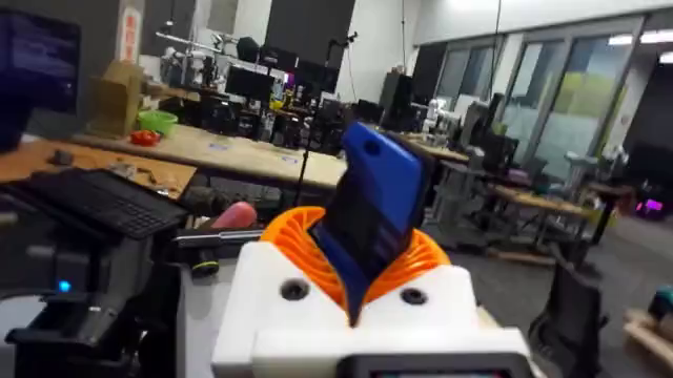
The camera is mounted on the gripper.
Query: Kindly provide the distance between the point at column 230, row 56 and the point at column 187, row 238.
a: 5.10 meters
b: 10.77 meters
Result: a
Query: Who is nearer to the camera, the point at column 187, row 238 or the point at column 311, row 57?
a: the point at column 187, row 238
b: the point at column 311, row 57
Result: a
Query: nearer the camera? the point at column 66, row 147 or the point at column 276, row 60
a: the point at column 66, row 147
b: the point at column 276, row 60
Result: a
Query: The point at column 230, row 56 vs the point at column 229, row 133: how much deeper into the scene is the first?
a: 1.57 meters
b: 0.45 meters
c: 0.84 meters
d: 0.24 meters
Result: a
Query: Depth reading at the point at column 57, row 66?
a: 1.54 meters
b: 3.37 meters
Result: a
